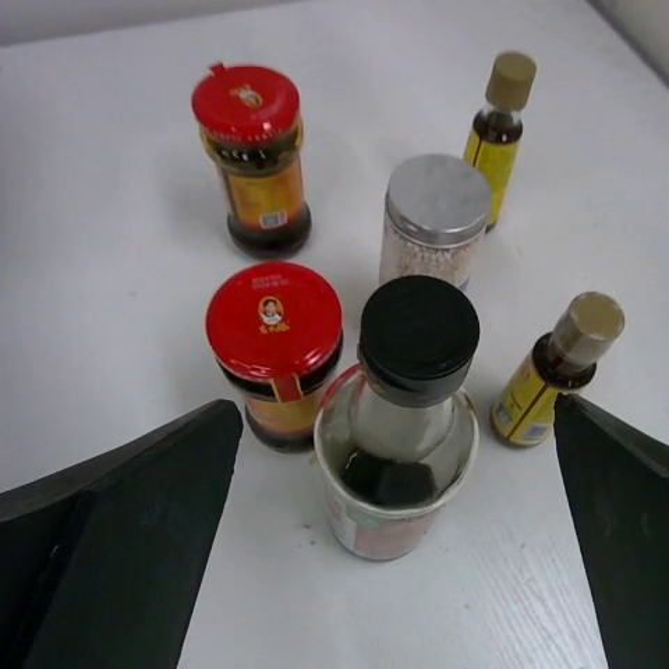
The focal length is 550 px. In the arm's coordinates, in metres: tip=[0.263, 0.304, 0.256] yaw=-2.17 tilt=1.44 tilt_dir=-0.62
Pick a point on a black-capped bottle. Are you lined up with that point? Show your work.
Black-capped bottle: pixel (418, 339)
Where the gripper would land if it went straight down: (396, 409)
Gap right in the picture ≈ 0.004 m
Gap up in the picture ≈ 0.011 m
Picture right, in the arm's axes = (cos(yaw), sin(yaw)) = (cos(-2.17), sin(-2.17)) = (-0.564, -0.826)
Picture up, in the arm's axes = (-sin(yaw), cos(yaw)) = (0.826, -0.564)
Move = gap right * picture right + gap up * picture up = 0.004 * (-0.564, -0.826) + 0.011 * (0.826, -0.564) = (0.007, -0.010) m
Target = tip + move = (0.263, 0.304) + (0.007, -0.010) = (0.270, 0.294) m
Length of the move = sqrt(0.007^2 + (-0.010)^2) = 0.012 m
Lined up (within 0.02 m)? 0.012 < 0.02, so yes
